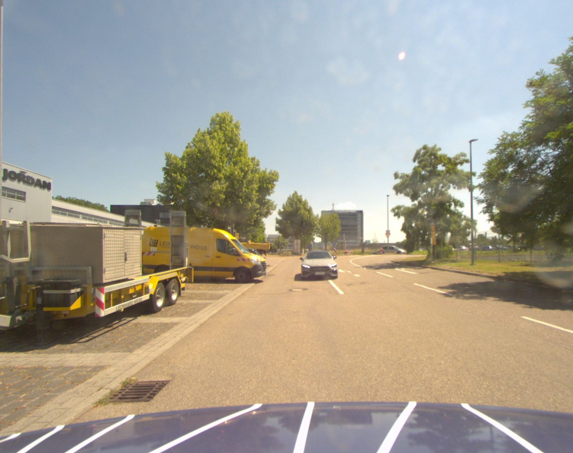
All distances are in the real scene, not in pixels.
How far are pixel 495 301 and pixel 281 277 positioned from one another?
11639 millimetres

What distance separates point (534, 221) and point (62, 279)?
12.3m

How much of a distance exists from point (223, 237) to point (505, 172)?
477 inches

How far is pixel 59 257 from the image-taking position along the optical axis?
17.6 ft

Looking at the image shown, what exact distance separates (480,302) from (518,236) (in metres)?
6.16

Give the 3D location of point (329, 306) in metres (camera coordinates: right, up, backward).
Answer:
(1.24, -2.28, -8.27)

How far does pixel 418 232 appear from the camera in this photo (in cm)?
2264

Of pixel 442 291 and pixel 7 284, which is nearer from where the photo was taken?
pixel 7 284

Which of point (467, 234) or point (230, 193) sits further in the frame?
point (467, 234)

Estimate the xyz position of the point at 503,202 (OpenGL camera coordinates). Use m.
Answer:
(8.26, 0.90, -10.82)

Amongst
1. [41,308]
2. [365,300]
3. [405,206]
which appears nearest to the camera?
[41,308]

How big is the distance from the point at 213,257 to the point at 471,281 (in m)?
11.4

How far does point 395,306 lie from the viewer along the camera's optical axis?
7998 mm

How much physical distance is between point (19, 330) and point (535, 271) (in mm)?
16729

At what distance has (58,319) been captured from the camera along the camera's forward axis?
16.3 feet

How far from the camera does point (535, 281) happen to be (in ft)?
33.1

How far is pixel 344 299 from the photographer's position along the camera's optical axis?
9435 mm

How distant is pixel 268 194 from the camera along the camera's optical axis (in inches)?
688

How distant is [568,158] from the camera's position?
8.23 metres

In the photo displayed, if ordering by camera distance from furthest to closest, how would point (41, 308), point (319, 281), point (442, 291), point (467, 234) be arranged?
1. point (467, 234)
2. point (319, 281)
3. point (442, 291)
4. point (41, 308)

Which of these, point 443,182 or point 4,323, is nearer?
point 4,323

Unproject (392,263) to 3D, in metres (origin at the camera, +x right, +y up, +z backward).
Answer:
(8.76, -3.05, -23.71)

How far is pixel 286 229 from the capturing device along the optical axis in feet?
163
